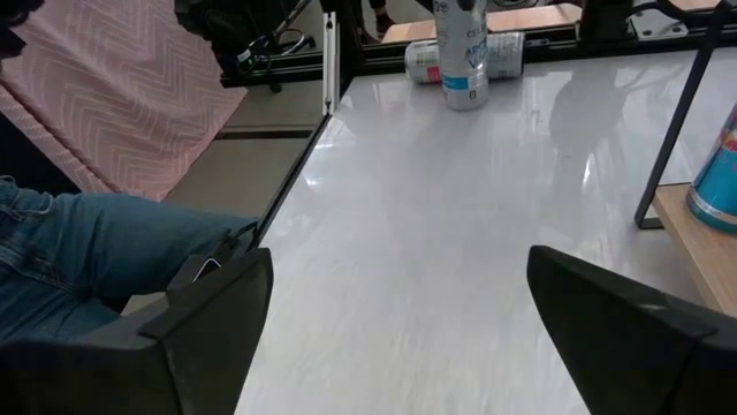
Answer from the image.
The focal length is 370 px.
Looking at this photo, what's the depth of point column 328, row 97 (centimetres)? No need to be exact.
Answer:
Maybe 56 cm.
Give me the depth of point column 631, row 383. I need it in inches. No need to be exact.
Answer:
I'd estimate 3 in.
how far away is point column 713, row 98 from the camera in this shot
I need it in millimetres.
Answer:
Around 400 mm.
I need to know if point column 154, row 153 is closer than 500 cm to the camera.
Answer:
yes
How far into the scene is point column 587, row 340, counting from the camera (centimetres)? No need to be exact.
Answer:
8 cm.
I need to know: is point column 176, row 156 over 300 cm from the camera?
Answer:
no
